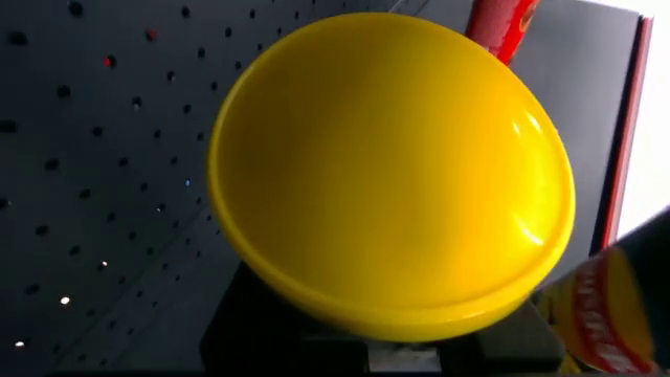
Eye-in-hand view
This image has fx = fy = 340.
The point at 578,61 appears at a camera distance of 437 millimetres.
In this photo, of the point at 93,224 and the point at 47,80, the more distant one is the point at 93,224.
The vector from the point at 47,80 to the point at 64,61 has a length of 11 millimetres.
The point at 104,205 has a depth from the camera of 201 millimetres.
